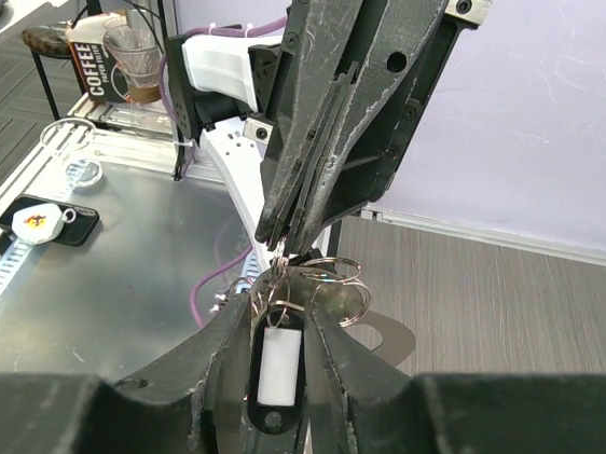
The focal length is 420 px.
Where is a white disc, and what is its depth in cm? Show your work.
Position in the image: (39, 221)
Endpoints: (11, 230), (62, 219)
Apparent size = √((62 − 11)² + (230 − 219)²) = 52 px
Physical size ≈ 7.6 cm
Depth = focal length × physical size ÷ apparent size = 420 × 7.6 ÷ 52 = 61.4 cm
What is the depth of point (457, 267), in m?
0.704
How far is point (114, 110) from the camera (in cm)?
90.5
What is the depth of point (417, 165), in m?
0.741
